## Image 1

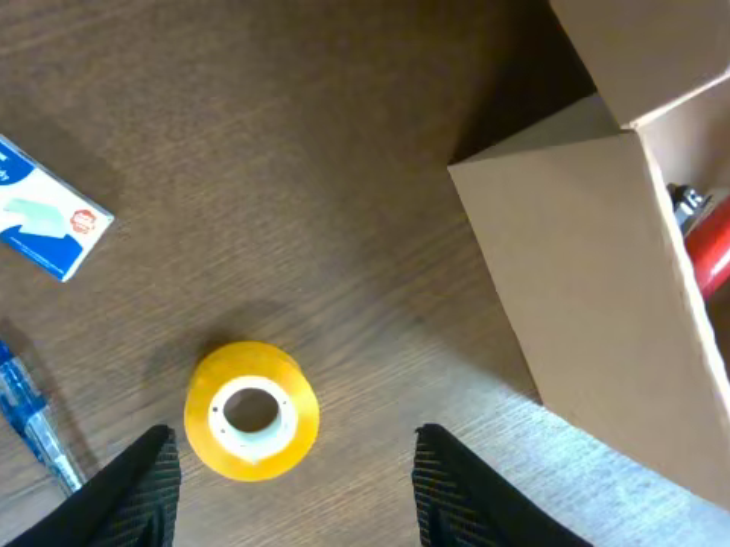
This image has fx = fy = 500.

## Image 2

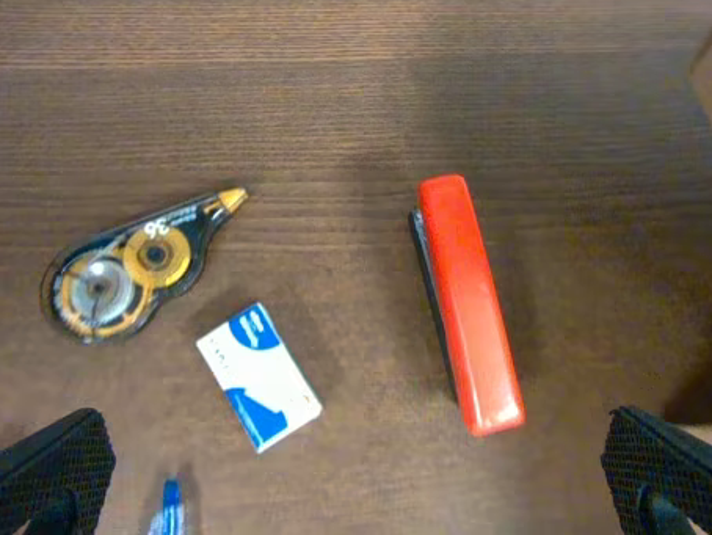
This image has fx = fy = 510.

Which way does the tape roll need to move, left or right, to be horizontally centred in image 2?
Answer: Right
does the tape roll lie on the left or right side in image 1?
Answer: Left
